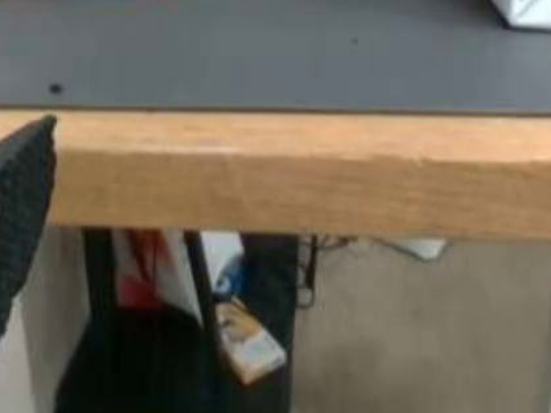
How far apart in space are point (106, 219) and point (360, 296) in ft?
4.853

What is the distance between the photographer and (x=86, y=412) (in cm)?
123.7

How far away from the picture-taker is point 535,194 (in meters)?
0.199

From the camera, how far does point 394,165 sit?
0.658 feet

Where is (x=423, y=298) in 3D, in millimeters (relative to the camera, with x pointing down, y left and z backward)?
(171, -372, -1659)

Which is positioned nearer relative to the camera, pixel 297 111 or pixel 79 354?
pixel 297 111

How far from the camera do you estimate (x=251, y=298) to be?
145.6 centimetres

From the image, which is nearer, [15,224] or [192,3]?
[15,224]

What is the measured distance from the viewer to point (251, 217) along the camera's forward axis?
211 mm

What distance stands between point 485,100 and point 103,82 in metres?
0.148

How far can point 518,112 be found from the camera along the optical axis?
0.732 feet

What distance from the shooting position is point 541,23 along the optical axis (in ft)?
0.986

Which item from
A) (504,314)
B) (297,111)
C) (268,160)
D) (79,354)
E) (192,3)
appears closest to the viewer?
(268,160)

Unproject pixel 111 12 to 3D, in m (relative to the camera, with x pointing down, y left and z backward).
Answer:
(-0.081, 0.092, -0.349)

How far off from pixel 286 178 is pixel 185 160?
3.3cm

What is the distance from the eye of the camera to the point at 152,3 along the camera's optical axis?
364 millimetres

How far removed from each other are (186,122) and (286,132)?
0.036 m

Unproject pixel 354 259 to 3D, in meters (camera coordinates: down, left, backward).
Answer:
(0.104, -0.213, -1.775)

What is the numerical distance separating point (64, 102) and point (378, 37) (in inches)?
5.72

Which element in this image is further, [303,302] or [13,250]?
[303,302]

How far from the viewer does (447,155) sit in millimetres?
200

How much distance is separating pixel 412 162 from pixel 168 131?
82 mm

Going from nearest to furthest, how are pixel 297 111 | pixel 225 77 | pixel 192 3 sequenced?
pixel 297 111 < pixel 225 77 < pixel 192 3
